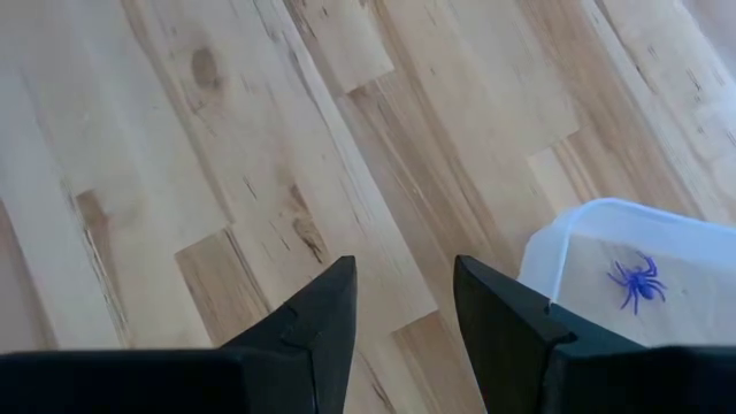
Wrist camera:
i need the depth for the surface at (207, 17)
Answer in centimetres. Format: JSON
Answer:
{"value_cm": 24.7}
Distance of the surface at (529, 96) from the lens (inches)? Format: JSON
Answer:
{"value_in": 9.1}
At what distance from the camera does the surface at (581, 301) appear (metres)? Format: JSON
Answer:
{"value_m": 0.215}
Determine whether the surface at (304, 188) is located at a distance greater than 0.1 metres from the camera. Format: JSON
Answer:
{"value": true}
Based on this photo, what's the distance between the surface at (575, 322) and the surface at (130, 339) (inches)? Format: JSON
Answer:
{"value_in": 10.0}
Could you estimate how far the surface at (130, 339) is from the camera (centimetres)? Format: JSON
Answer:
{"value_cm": 22.8}
